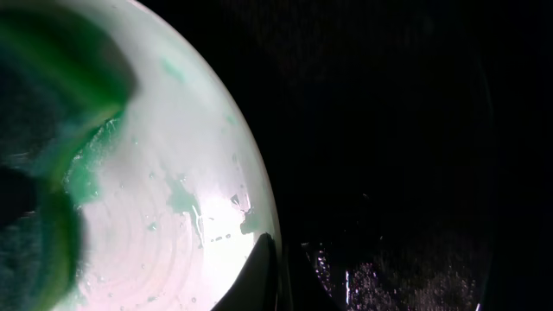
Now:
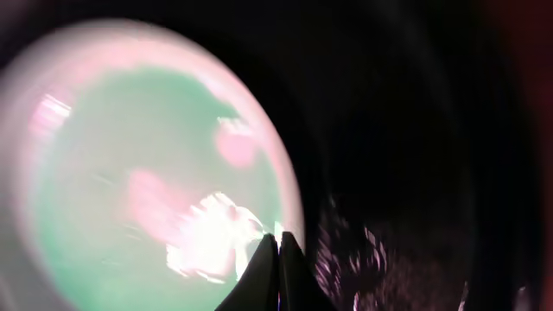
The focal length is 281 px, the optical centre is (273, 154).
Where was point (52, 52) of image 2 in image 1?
out of view
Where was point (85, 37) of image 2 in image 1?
out of view
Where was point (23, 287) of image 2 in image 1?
out of view
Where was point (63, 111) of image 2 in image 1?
out of view
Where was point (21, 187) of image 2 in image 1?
out of view
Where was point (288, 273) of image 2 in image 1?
on the gripper
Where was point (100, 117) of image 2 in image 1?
out of view
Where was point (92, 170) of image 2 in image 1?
out of view
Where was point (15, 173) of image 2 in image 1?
out of view
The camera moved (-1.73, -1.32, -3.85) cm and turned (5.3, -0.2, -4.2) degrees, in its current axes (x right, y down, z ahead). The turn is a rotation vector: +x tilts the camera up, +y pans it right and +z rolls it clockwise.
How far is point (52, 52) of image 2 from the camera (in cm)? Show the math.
Same point in image 1: out of view, so can't triangulate
Estimated depth ≈ 15.8 cm
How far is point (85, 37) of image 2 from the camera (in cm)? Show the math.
Same point in image 1: out of view, so can't triangulate
Estimated depth ≈ 15.2 cm
